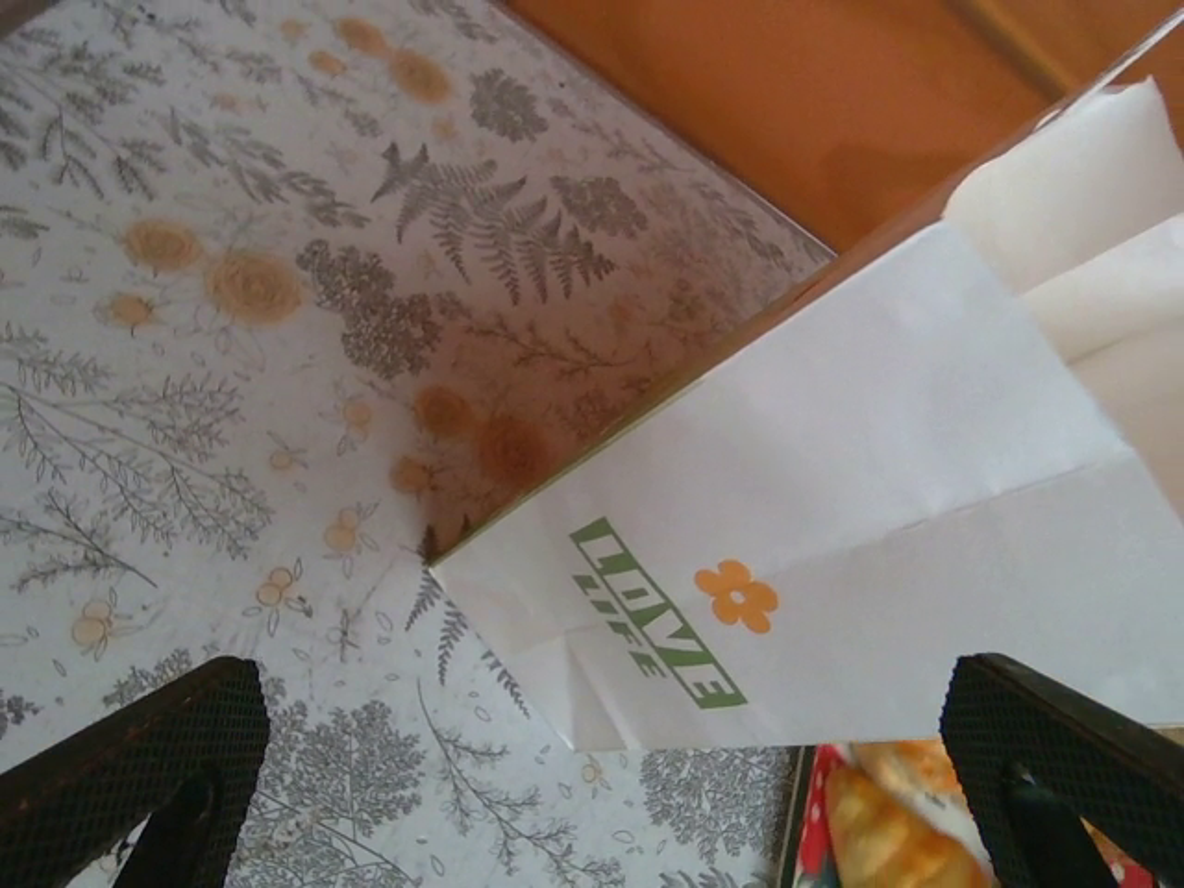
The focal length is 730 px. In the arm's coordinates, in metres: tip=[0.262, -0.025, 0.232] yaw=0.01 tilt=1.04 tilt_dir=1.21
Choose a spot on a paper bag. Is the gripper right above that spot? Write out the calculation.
Paper bag: at (885, 494)
Spot straight below the gripper: (289, 770)
Error right in the image ≈ 0.078 m
Error up in the image ≈ 0.048 m
Image right, in the arm's axes = (cos(yaw), sin(yaw)) = (cos(0.01), sin(0.01)) = (1.000, 0.010)
Image up, in the arm's axes = (-sin(yaw), cos(yaw)) = (-0.010, 1.000)
Move = error right × image right + error up × image up = 0.078 × (1.000, 0.010) + 0.048 × (-0.010, 1.000) = (0.078, 0.049) m
Goal = tip + move = (0.262, -0.025) + (0.078, 0.049) = (0.340, 0.024) m
Length of the move = √(0.078² + 0.049²) = 0.092 m
Lined up (within 0.02 m)? 0.092 ≥ 0.02, so no
